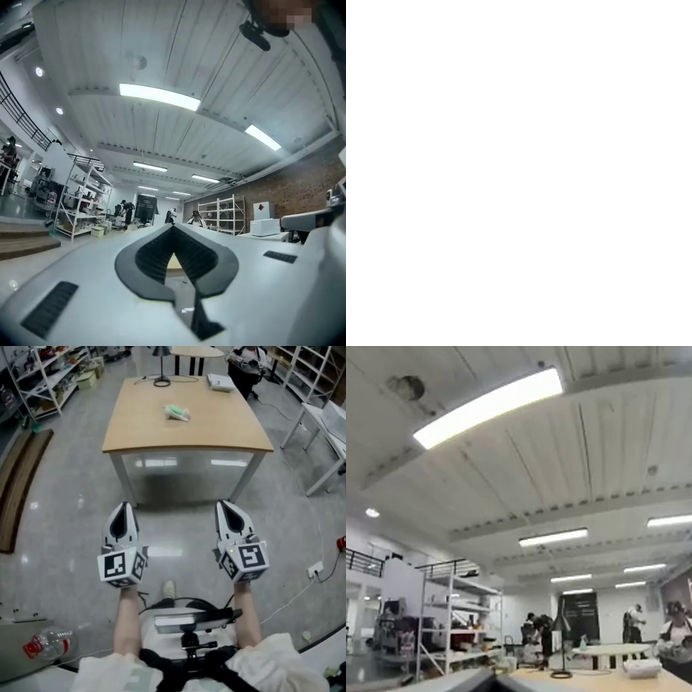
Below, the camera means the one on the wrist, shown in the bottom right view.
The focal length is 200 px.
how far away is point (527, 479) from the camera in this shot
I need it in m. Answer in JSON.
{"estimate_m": 2.88}
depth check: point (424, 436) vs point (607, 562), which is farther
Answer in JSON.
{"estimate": "point (607, 562)"}
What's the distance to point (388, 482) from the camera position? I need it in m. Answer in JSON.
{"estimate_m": 2.64}
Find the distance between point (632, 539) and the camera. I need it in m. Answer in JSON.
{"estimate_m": 4.73}
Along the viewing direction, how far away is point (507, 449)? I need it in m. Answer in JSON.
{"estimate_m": 2.41}
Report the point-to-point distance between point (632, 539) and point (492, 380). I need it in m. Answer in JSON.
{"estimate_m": 4.56}
